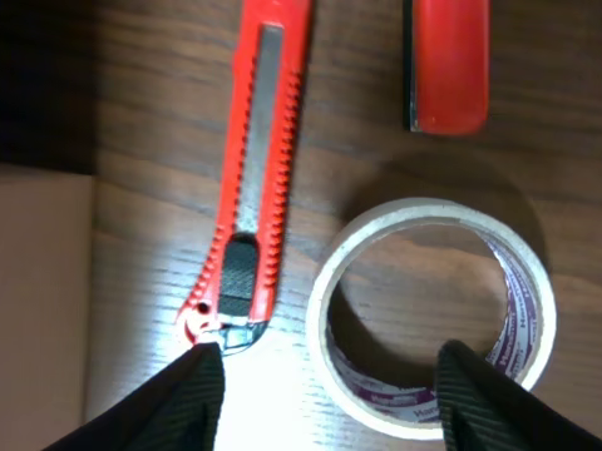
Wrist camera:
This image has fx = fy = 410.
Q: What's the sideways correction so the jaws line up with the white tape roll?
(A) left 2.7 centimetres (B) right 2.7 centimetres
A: B
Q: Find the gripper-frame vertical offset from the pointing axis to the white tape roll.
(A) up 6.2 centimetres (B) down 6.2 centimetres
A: B
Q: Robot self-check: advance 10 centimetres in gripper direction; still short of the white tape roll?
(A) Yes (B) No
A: B
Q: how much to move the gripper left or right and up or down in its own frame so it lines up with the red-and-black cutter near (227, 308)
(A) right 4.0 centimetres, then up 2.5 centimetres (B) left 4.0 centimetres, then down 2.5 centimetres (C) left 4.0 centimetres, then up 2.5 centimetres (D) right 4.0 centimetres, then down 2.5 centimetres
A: B
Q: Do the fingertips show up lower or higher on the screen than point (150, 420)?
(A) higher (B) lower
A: A
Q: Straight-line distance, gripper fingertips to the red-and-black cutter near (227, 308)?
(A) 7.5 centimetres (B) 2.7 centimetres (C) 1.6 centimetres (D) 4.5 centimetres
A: A
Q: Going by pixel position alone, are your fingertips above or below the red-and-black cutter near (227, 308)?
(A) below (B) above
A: A
